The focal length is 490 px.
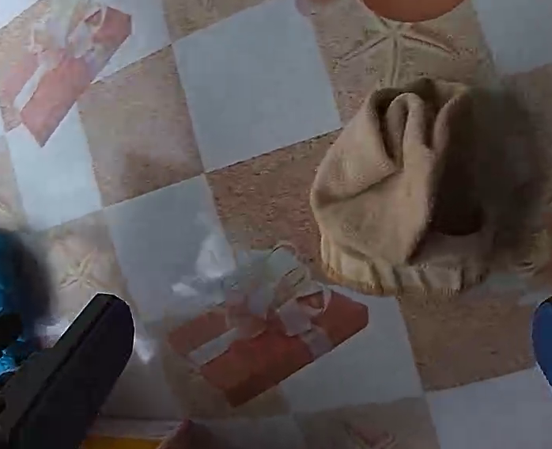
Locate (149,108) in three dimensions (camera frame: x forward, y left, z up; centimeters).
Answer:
(22.2, 6.1, 5.4)

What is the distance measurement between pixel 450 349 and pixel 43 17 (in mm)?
270

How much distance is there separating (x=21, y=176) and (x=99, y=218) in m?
0.066

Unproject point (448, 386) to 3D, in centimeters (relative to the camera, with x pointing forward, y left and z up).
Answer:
(20.2, -7.5, -7.5)

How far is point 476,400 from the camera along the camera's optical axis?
0.199m

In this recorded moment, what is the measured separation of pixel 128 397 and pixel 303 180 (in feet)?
0.561

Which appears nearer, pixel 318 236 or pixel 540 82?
pixel 540 82

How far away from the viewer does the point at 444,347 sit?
0.199 m

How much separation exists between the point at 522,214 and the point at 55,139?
0.234m

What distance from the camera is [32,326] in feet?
0.940

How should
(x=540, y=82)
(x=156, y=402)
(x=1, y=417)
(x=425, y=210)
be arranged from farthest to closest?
(x=156, y=402) → (x=540, y=82) → (x=425, y=210) → (x=1, y=417)

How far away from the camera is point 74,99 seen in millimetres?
238

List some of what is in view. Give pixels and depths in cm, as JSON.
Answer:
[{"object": "cream hat", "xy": [398, 195], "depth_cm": 14.8}, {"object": "checked cloth", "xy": [248, 77], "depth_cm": 20.2}]

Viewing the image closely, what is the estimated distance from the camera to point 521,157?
17.1cm

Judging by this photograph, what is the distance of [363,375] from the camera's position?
21.4cm

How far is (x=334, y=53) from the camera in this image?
0.615ft

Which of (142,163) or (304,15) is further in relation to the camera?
(142,163)

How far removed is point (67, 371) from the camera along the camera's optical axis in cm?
8.5
